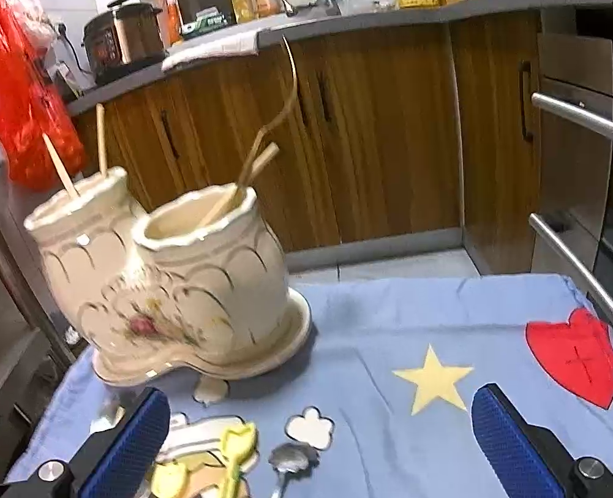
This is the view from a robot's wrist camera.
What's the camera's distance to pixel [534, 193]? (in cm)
Estimated at 61.7 centimeters.
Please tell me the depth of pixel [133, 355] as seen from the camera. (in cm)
Approximately 24.5 centimeters.
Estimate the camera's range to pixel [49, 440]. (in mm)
That's 222 millimeters.
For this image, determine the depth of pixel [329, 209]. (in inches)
Its depth is about 46.1 inches.
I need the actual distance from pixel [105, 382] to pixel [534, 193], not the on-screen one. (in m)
Looks like 0.725 meters.
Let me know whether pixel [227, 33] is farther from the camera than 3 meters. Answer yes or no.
No.
